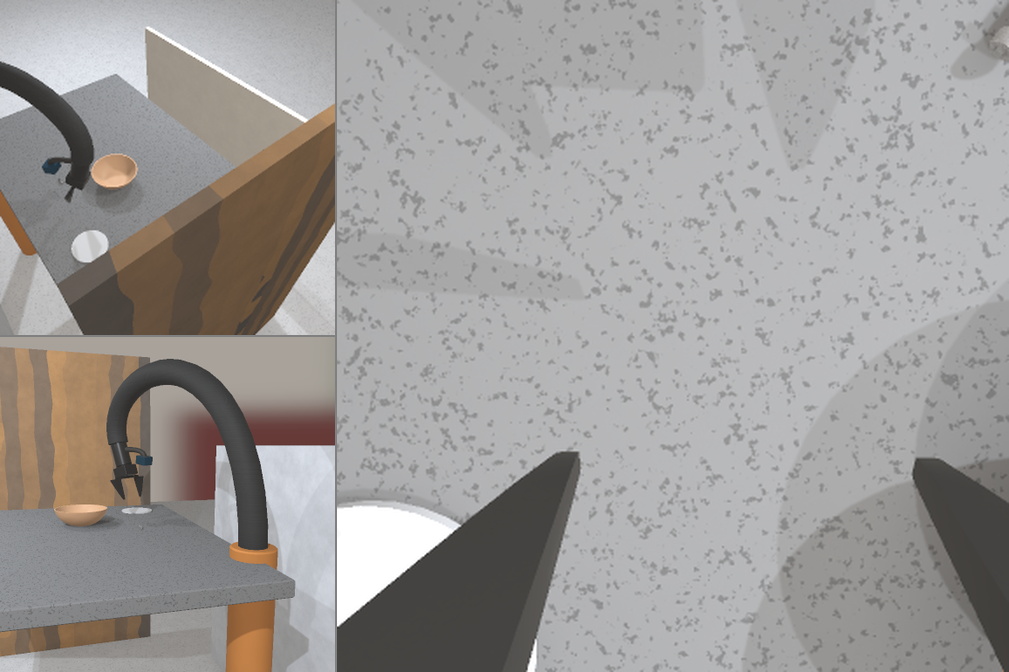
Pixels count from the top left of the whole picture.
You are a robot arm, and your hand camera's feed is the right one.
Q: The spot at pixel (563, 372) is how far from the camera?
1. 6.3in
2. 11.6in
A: 1
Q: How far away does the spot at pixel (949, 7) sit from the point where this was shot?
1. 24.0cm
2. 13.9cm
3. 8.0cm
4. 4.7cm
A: 2
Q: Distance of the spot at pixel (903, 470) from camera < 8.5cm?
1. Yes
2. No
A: 2
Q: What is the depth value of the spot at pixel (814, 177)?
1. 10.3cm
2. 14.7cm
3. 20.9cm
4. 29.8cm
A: 2
